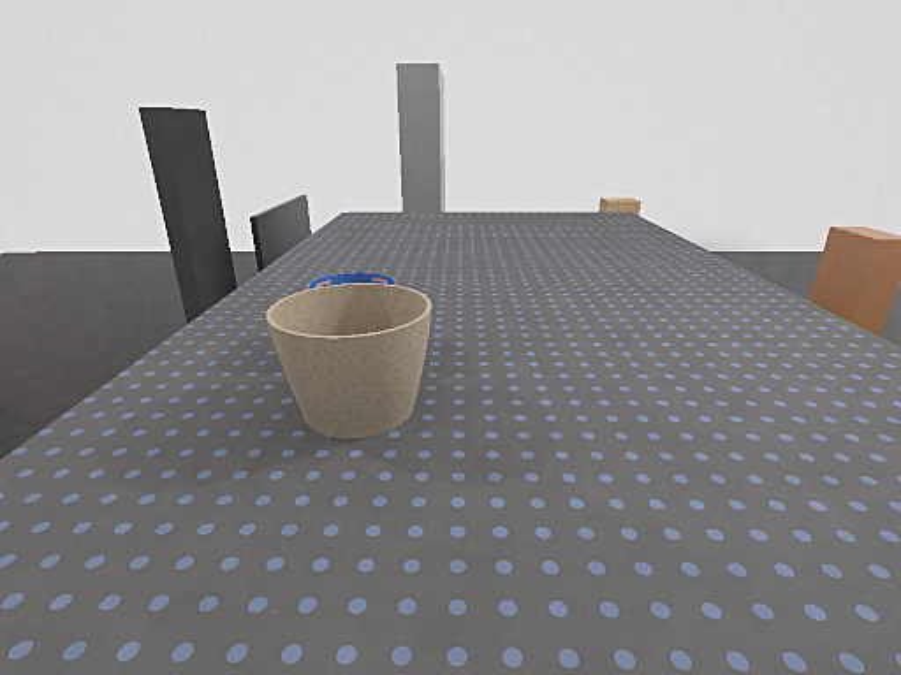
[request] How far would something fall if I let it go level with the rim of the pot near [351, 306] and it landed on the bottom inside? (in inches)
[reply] 3.6 in
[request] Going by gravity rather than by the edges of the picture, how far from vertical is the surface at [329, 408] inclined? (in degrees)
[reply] 13°
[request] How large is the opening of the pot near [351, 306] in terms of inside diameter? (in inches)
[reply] 5.0 in
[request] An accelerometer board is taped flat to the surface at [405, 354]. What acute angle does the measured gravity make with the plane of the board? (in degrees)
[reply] 9°
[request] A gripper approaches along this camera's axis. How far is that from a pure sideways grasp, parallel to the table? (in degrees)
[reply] 23°
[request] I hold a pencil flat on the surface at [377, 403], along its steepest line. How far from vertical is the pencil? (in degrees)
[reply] 13°
